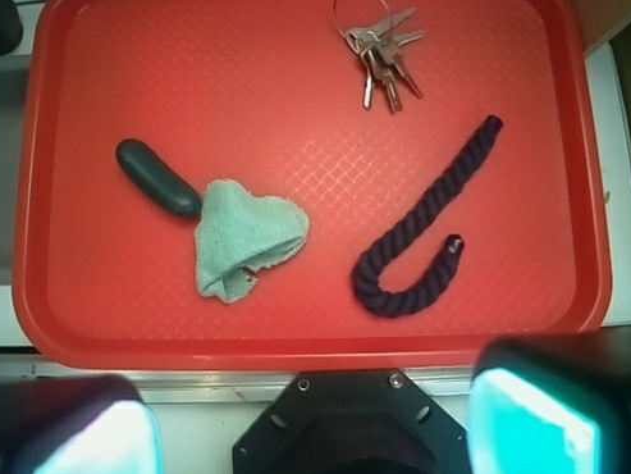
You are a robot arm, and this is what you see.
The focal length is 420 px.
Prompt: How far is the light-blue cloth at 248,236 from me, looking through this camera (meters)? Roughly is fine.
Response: 0.26 m.

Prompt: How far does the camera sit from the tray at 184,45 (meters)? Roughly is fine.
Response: 0.30 m.

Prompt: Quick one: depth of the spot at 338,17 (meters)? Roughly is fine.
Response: 0.30 m.

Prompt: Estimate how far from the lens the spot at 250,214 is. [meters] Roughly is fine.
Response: 0.26 m.

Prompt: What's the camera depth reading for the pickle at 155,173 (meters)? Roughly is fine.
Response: 0.27 m.

